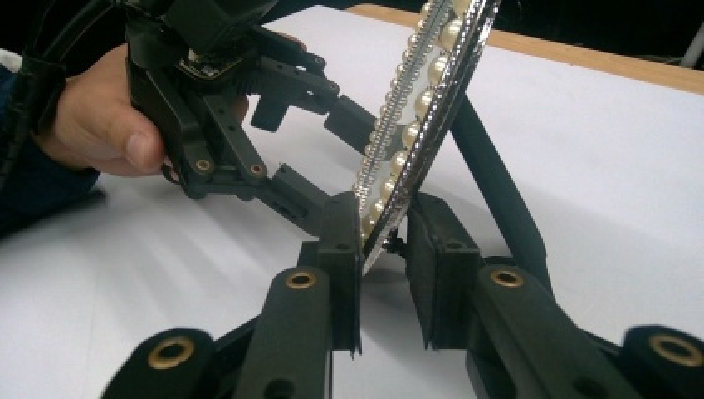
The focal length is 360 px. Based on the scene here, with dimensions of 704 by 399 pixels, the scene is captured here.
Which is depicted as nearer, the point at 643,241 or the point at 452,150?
the point at 643,241

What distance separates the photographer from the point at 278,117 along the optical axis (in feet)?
0.77

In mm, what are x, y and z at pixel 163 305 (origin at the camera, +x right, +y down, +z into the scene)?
(-107, 60, 205)

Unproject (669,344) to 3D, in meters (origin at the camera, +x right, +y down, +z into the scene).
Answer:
(0.048, 0.022, 0.054)

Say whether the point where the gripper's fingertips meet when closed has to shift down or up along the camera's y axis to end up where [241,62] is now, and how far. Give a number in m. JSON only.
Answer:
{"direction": "up", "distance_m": 0.078}

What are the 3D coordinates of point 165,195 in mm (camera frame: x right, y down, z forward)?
(-142, -3, 275)

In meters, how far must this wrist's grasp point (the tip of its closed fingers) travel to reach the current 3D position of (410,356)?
0.09

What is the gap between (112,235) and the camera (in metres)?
0.25

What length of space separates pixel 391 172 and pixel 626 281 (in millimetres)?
176

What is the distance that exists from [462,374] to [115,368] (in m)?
0.17

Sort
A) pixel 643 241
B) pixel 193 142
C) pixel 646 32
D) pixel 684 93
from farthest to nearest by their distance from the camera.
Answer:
1. pixel 646 32
2. pixel 684 93
3. pixel 643 241
4. pixel 193 142

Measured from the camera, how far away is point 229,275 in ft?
0.71

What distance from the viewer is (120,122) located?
0.17 meters

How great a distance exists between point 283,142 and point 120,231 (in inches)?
5.49

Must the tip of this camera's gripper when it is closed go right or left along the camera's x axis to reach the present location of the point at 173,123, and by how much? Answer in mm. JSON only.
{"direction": "left", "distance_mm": 88}

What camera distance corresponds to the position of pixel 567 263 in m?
0.20

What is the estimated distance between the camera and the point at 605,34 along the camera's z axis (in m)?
1.40

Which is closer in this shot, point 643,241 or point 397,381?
point 397,381

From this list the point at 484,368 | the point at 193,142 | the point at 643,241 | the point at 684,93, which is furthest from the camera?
the point at 684,93

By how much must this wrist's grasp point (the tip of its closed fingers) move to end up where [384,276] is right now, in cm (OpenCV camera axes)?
(1.0, 3.8, 9.4)

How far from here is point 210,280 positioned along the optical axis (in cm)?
21.5

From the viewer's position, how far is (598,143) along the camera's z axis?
27.4cm

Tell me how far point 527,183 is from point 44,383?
0.30 meters

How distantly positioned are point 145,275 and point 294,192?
0.13 m

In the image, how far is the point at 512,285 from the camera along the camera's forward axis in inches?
2.65

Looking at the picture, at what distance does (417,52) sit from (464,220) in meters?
0.16

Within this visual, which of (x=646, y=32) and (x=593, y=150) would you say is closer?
(x=593, y=150)
